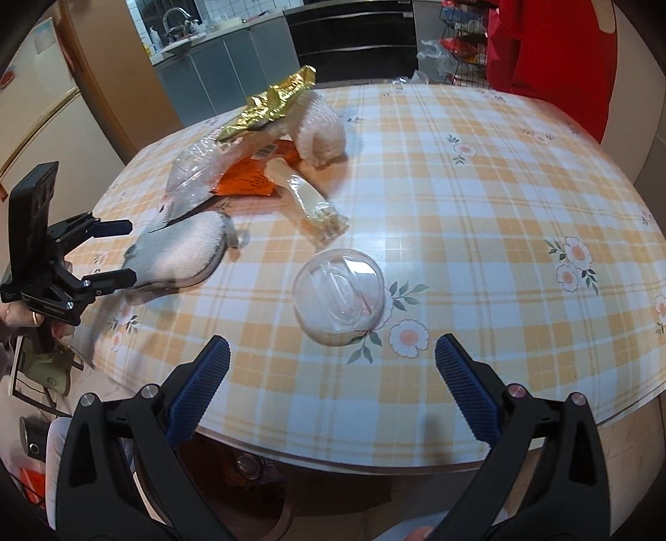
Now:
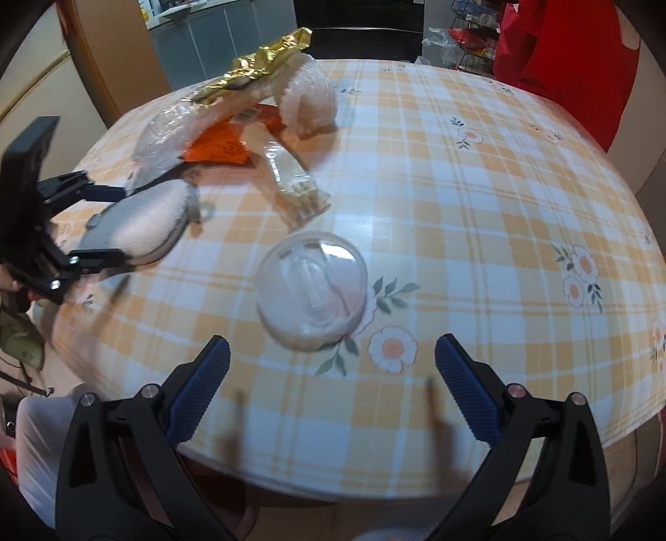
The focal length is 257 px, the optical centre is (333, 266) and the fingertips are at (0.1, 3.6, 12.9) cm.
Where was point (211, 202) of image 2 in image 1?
[244, 230]
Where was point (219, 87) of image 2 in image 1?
[241, 128]
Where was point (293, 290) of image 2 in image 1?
[323, 298]
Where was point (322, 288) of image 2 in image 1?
[347, 294]
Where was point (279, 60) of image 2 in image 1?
[290, 100]
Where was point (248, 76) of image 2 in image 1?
[266, 117]
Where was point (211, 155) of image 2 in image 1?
[239, 188]
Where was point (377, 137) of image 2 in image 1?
[382, 162]
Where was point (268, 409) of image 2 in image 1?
[309, 396]
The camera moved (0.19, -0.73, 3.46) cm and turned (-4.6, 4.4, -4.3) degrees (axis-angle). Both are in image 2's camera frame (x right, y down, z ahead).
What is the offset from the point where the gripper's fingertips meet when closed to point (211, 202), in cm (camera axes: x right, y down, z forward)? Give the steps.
Same point in image 1: (244, 230)
Lens distortion: too large to triangulate
Depth by eye ~ 19.7 cm
Right of the camera ~ -10.5 cm
Down from the camera ~ -5.5 cm
Offset = (right, down, depth) - fingertips = (-10.5, -5.5, 19.7) - (0.1, 3.6, 12.9) = (-10.6, -9.1, 6.8) cm
Would closing now pinch that exact spot? no
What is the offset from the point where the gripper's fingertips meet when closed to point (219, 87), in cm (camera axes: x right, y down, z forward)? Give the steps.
Same point in image 1: (241, 128)
Lens distortion: too large to triangulate
Depth by eye ~ 17.1 cm
Right of the camera ~ -10.2 cm
Down from the camera ~ -16.1 cm
Offset = (right, down, depth) - fingertips = (-10.2, -16.1, 17.1) - (0.1, 3.6, 12.9) = (-10.3, -19.7, 4.2) cm
Would closing now pinch that exact spot? no
